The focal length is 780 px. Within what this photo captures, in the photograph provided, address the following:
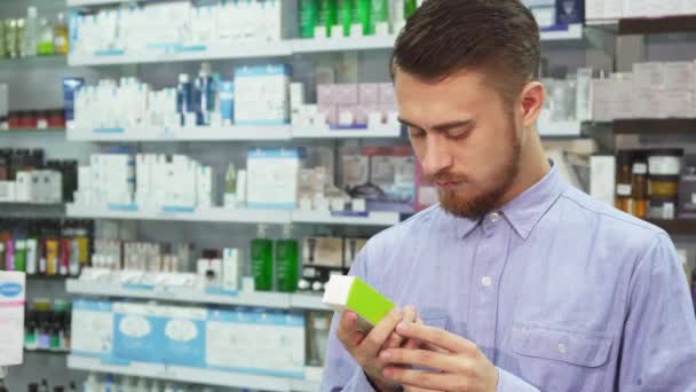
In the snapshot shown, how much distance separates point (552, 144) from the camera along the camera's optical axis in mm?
3604

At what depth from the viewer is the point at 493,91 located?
4.06 feet

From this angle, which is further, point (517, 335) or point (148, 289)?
point (148, 289)

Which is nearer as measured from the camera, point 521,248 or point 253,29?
point 521,248

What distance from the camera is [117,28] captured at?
14.9 feet

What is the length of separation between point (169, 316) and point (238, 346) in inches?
18.5

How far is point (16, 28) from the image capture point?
5.03 m

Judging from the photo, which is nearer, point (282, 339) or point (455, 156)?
point (455, 156)

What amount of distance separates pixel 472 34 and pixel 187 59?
333cm

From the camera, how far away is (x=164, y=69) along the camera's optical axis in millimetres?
4914

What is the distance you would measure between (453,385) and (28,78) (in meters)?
5.00

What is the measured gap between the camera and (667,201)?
3.25 meters

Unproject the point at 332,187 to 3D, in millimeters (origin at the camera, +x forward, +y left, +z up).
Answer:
(4191, 84, 46)

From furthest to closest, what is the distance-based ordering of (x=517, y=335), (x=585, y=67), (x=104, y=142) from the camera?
(x=104, y=142) > (x=585, y=67) > (x=517, y=335)

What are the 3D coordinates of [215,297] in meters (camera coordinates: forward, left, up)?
(4.30, 0.73, -0.56)

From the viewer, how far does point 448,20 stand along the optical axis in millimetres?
1239

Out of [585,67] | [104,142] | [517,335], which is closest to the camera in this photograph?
[517,335]

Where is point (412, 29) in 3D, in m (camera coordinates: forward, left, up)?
(1.28, -0.11, 0.27)

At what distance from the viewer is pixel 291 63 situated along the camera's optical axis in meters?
4.40

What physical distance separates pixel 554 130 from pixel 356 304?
2516 millimetres

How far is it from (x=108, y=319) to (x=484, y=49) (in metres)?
3.84

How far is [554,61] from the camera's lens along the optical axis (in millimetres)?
4000

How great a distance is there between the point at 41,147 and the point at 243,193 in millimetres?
1869
